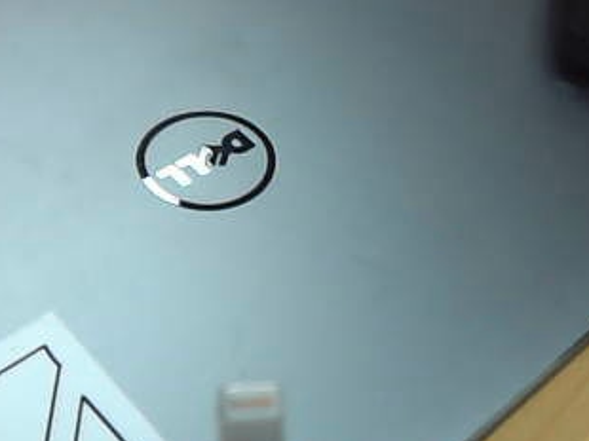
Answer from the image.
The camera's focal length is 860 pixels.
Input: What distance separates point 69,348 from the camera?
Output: roughly 21.7 cm
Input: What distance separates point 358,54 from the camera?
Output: roughly 29.6 cm
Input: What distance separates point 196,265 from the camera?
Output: roughly 23.5 cm
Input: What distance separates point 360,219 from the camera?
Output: roughly 24.9 cm
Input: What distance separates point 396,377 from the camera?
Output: roughly 21.5 cm
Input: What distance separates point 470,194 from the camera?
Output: roughly 25.7 cm
